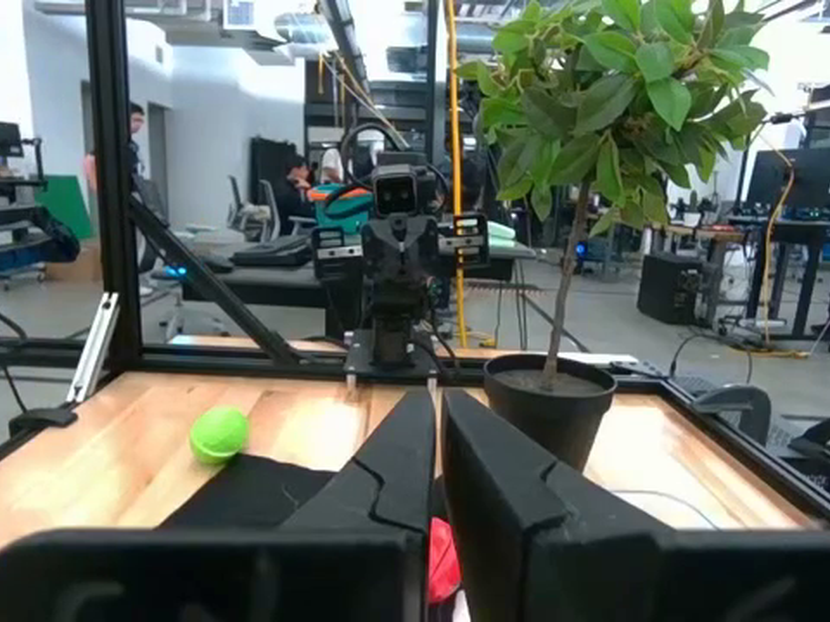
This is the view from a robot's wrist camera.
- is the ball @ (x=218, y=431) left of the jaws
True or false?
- true
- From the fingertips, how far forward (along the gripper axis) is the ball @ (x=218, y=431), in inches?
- approximately 13.7 inches
